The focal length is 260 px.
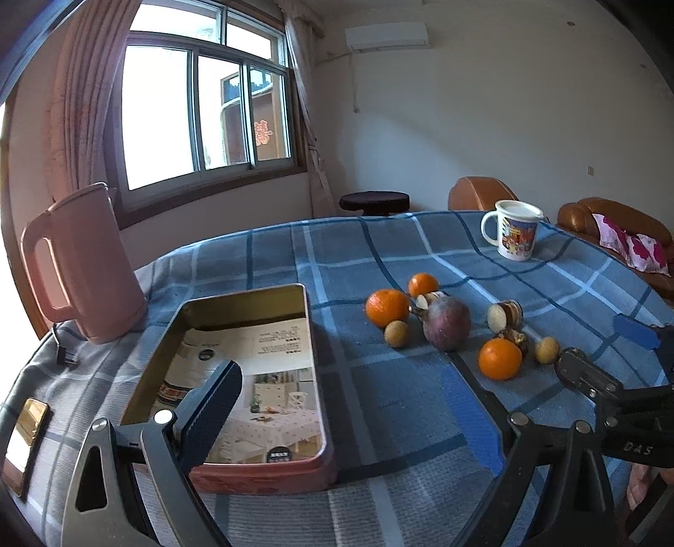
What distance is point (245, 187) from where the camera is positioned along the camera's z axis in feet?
5.18

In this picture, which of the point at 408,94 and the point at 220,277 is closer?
the point at 220,277

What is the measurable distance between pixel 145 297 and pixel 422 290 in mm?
446

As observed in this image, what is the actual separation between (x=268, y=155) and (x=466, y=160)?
6.038 feet

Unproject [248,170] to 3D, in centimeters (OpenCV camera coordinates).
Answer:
(-67.2, -88.7, 169.2)

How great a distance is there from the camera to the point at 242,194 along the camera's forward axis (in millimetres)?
1559

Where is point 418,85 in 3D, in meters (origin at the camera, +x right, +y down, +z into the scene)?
(0.763, -1.971, 1.820)

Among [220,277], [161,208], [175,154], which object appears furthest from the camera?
[175,154]

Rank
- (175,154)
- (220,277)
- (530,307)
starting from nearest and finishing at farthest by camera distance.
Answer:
(530,307) < (220,277) < (175,154)

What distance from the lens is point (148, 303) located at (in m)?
0.37

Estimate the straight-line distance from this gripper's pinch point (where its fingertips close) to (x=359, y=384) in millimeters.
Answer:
91

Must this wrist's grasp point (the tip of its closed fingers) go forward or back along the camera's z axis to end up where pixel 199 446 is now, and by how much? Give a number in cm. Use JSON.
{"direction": "back", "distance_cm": 6.1}

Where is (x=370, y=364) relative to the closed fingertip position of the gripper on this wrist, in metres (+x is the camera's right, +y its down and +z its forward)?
(0.029, 0.033, 0.098)

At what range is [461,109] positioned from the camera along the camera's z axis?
5.935ft

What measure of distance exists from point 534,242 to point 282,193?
1.96m

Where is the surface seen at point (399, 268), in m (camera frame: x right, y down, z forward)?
(0.094, -0.034, 0.398)

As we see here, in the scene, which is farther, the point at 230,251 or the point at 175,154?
the point at 175,154

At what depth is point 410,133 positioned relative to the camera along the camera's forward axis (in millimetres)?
2119

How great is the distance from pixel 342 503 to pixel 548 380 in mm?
206

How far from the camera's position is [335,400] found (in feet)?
0.64

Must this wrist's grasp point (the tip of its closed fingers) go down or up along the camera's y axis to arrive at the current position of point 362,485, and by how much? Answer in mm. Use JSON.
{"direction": "down", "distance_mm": 88}

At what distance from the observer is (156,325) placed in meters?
0.30

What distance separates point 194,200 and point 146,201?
0.29 metres

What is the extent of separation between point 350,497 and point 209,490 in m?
0.09

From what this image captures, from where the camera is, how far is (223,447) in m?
0.15

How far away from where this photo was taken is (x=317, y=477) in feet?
0.38
